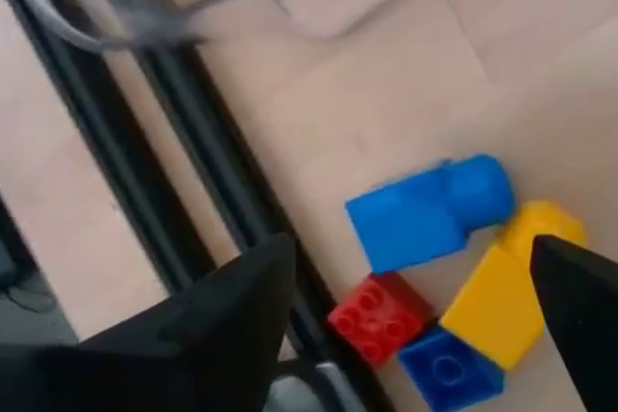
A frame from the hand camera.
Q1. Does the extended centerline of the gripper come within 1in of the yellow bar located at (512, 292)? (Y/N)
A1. N.

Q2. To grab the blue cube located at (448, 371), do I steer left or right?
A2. Right.

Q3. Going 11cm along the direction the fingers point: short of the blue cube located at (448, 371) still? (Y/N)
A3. N.

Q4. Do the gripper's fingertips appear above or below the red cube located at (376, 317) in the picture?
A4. Above.

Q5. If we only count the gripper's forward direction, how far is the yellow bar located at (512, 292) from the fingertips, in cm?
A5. 4cm.

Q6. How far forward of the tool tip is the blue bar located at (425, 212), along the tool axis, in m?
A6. 0.06m.

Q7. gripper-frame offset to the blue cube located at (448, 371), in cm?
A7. Right by 2cm, then down by 8cm, then forward by 5cm.

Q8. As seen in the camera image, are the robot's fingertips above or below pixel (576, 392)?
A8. Above.

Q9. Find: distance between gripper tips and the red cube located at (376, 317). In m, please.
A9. 0.09m.

